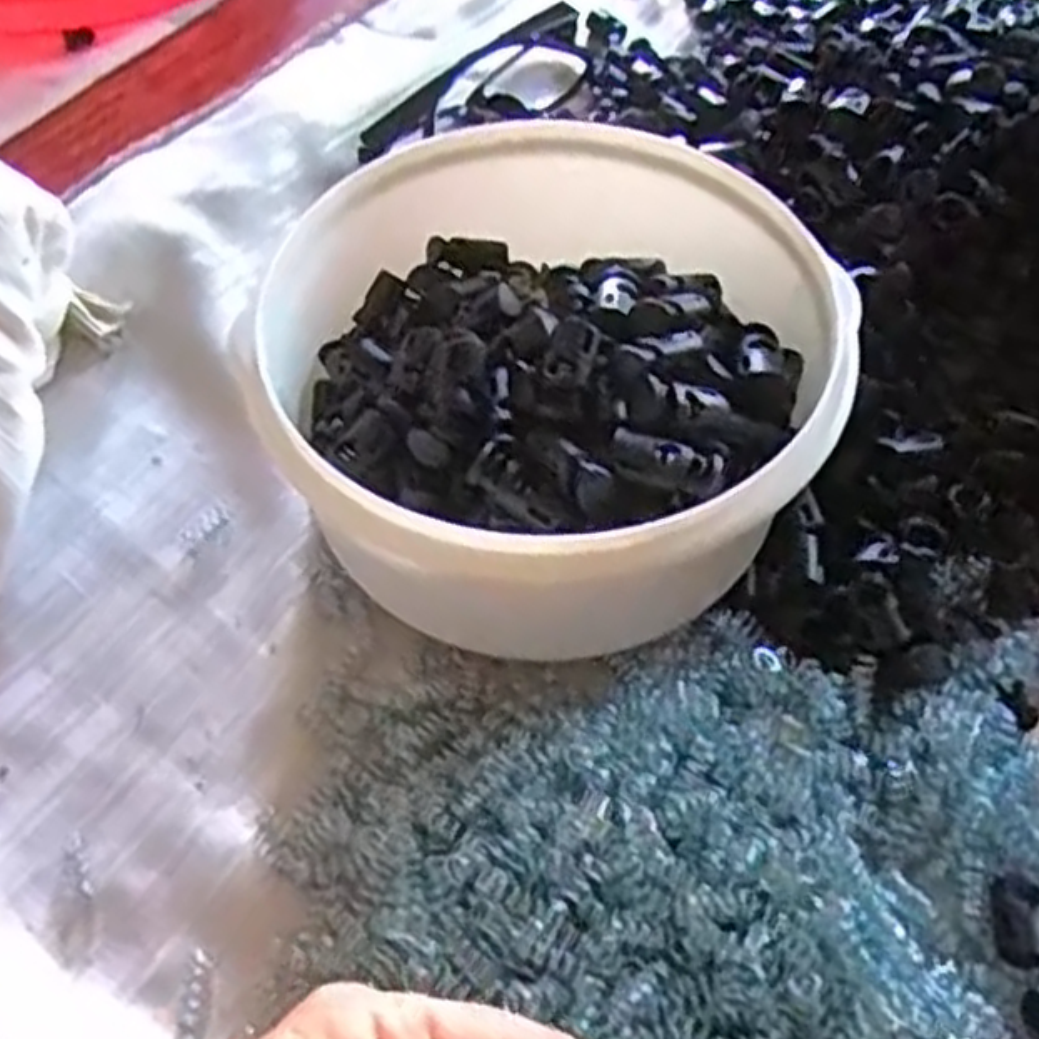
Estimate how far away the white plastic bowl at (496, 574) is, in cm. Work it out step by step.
Opposite edges: (238, 380), (858, 380)
Real size ~ 18.8 cm
Apparent size = 858 - 238 = 620 px
Focal length ~ 1130 px
Depth = focal length * real size / apparent size = 1130 * 18.8 / 620 = 34.3 cm
